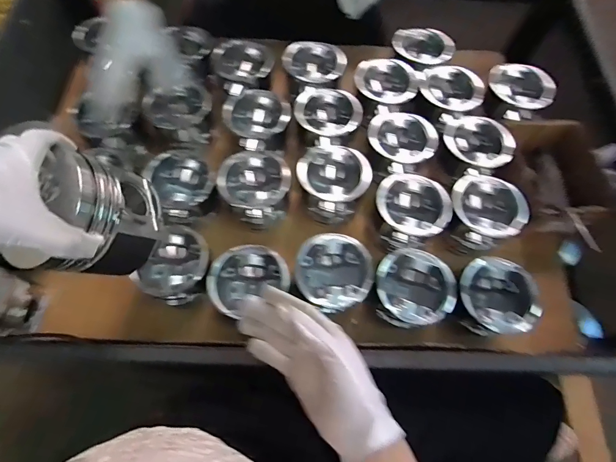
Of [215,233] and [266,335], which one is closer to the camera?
[266,335]

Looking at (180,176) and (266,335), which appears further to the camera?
(180,176)

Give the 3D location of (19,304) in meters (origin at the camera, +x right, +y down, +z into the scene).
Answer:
(-0.427, 0.109, 0.532)

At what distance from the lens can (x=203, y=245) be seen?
1.822 feet

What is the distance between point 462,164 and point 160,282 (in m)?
0.542

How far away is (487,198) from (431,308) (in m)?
0.227

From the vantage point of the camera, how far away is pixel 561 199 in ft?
2.052

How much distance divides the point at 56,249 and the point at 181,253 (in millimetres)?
301

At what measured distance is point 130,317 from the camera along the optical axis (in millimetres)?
593

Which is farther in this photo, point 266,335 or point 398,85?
point 398,85

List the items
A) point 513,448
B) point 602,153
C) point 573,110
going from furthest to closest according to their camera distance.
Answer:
point 573,110 > point 602,153 > point 513,448

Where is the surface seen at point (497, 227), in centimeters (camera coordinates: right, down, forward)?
(30.6, -0.5, 57.9)

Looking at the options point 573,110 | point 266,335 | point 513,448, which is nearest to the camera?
point 266,335

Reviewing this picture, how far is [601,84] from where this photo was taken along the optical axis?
2.175 ft

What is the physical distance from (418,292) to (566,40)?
697 millimetres

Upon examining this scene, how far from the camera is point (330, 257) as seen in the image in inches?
22.35

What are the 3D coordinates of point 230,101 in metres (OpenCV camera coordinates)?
(-0.142, -0.237, 0.655)

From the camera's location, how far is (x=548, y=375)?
109.4 centimetres

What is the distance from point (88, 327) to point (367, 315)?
1.479ft

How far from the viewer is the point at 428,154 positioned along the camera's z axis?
2.055 feet

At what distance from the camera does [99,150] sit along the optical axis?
2.016 feet

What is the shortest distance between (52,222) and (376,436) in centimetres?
30.6

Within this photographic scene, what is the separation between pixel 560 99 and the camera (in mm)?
763
